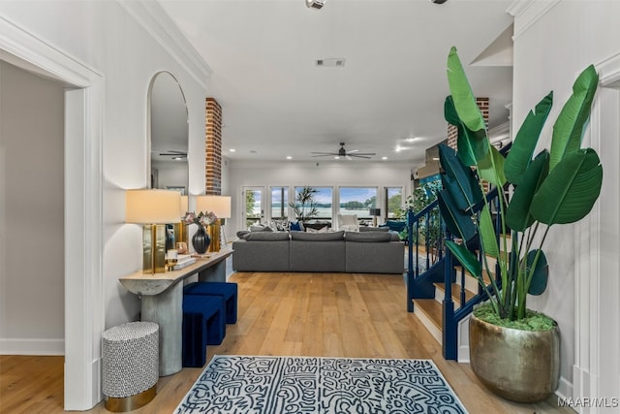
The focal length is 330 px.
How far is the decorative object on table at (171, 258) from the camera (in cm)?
255.9
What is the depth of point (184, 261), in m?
2.77
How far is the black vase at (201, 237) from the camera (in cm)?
328.7
